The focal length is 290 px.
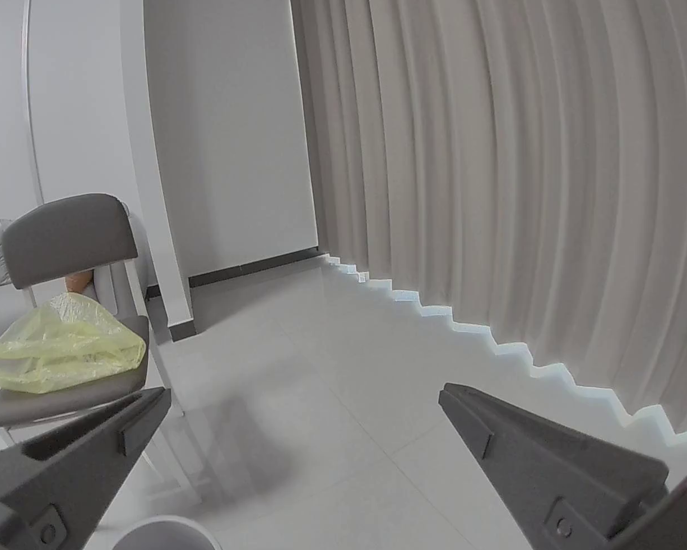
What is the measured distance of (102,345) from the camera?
467 millimetres

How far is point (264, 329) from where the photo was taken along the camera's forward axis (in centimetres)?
146.6

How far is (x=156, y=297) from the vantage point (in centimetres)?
185.4

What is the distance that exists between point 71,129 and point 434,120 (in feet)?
7.282

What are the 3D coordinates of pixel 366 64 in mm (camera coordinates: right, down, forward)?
(160, -1165, 1386)

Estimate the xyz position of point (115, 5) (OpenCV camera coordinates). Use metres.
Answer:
(-1.485, -1.814, 1.074)

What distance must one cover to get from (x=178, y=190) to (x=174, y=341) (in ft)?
3.537

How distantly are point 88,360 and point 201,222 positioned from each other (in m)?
1.677

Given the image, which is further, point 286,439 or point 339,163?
point 339,163

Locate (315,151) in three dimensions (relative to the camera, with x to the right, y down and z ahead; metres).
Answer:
(-0.206, -0.953, 2.121)

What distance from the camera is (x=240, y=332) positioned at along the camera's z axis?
1.445 meters

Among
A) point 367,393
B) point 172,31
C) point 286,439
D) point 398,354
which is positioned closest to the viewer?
point 286,439

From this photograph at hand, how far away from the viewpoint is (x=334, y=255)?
7.538 feet

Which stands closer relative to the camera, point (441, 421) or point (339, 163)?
point (441, 421)

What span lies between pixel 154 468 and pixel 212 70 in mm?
2321

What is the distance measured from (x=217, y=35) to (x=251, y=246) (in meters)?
1.668

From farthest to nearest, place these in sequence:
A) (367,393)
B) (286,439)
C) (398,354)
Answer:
1. (398,354)
2. (367,393)
3. (286,439)

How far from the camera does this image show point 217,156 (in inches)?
73.10

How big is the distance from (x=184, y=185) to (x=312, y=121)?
108.6cm

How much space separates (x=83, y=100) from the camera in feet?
4.036

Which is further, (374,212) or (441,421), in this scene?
(374,212)

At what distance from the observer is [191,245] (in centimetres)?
194.4

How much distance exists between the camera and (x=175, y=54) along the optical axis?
147.6 cm
